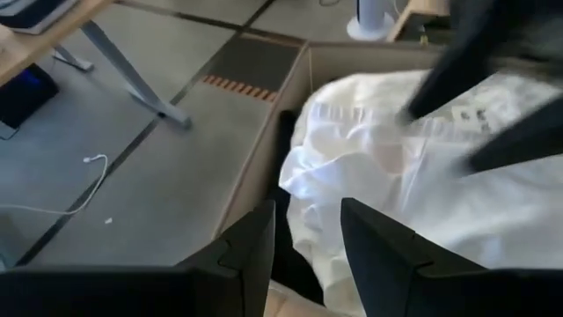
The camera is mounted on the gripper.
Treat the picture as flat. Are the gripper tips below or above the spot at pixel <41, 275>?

Above

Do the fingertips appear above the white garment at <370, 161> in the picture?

No

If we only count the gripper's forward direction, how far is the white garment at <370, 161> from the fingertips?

5.3 in

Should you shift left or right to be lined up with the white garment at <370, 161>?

Right

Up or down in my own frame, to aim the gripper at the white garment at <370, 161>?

Down

